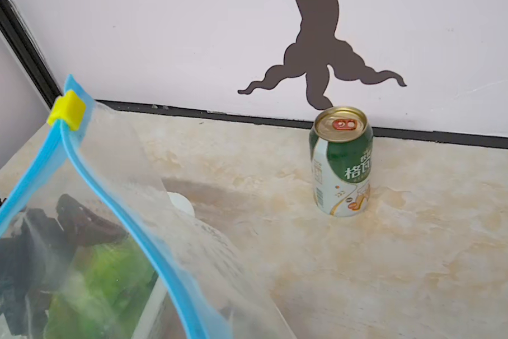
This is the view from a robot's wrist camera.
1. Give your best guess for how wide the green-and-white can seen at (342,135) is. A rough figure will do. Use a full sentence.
The width of the green-and-white can seen at (342,135) is 6 centimeters.
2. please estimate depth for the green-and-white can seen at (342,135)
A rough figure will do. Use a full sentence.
The depth of the green-and-white can seen at (342,135) is 39 centimeters.
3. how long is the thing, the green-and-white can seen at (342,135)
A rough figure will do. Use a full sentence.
The actual length of the green-and-white can seen at (342,135) is close to 12 centimeters.
